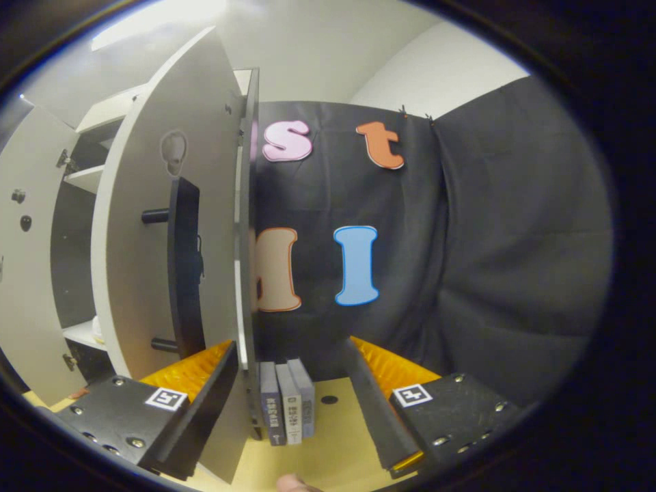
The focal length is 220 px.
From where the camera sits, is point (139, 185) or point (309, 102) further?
point (309, 102)

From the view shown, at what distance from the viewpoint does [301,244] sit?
72.5 centimetres

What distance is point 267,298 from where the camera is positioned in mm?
689

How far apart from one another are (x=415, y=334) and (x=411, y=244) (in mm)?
462

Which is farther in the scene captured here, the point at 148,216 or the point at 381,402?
the point at 148,216

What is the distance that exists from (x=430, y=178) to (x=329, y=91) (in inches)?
63.18

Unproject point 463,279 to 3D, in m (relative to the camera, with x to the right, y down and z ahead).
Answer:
(0.577, 0.148, 0.782)

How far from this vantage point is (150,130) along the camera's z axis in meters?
0.096

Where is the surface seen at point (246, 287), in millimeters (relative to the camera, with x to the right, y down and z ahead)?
(-122, 71, 307)

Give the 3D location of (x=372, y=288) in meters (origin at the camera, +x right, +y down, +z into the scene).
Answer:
(0.167, 0.173, 0.785)

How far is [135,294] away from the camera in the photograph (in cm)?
9.3

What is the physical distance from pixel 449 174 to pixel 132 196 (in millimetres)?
1122

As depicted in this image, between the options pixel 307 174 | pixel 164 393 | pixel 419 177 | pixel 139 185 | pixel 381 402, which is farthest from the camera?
pixel 419 177

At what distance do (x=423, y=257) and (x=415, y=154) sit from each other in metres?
0.525

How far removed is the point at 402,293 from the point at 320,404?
56.3 centimetres

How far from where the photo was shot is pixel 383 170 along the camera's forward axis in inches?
32.34

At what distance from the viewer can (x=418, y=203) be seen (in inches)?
33.29

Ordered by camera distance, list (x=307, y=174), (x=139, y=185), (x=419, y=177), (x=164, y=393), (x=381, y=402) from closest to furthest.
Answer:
(x=164, y=393) < (x=381, y=402) < (x=139, y=185) < (x=307, y=174) < (x=419, y=177)

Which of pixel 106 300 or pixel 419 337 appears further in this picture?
pixel 419 337

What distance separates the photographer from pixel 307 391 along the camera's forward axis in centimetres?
36.9

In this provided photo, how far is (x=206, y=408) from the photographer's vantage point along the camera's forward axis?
0.195ft

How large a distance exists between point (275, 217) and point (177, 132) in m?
0.573

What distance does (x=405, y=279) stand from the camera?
2.676 ft
